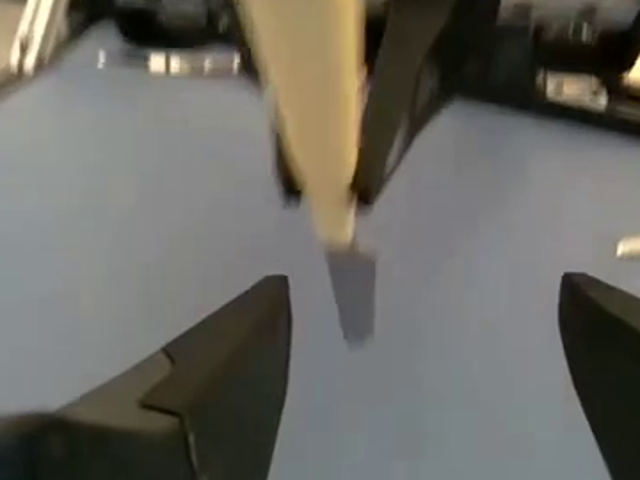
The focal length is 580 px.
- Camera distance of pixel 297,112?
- 110 mm
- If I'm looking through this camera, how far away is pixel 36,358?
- 272 mm
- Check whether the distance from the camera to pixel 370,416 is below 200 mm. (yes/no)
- no
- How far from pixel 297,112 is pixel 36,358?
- 218 mm
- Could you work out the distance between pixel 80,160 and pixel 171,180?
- 61 mm
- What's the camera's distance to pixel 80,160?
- 378 mm
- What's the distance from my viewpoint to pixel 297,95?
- 107 mm
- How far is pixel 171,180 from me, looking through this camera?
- 371 mm
